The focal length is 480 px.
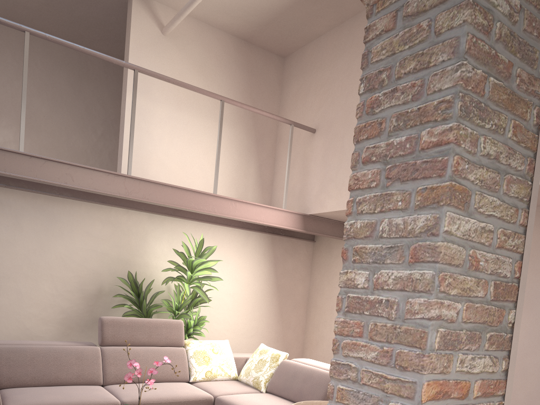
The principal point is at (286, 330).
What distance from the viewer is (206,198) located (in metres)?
4.83

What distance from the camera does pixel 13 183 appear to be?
4.44 m

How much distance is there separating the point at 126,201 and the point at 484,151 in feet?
14.5

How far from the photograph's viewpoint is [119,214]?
504 centimetres

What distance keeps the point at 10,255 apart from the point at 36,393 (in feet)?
5.63

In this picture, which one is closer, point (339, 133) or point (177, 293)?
point (177, 293)

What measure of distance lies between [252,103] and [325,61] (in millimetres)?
1019

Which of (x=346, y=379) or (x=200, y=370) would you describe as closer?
(x=346, y=379)

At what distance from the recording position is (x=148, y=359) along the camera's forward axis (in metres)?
4.31

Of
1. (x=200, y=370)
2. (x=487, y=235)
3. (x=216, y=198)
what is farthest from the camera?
(x=216, y=198)

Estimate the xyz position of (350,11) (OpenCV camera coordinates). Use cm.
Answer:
(67, -330, 495)

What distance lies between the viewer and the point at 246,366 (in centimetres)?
470

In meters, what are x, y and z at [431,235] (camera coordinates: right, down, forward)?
(0.40, -0.26, 1.31)

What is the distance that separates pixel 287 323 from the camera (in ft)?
21.2

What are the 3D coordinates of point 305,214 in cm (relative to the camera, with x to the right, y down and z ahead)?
(22, -133, 551)

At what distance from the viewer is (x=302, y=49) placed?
5.75 metres

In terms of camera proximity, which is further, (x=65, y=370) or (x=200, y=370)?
(x=200, y=370)

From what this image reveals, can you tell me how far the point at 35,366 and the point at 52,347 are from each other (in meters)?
0.21

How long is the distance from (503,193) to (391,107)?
0.43m

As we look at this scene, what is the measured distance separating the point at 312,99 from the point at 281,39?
0.82m

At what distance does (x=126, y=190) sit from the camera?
4.37m

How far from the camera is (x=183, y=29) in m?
5.29

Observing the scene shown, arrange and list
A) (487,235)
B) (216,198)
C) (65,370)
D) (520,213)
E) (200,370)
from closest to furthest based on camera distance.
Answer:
(487,235)
(520,213)
(65,370)
(200,370)
(216,198)
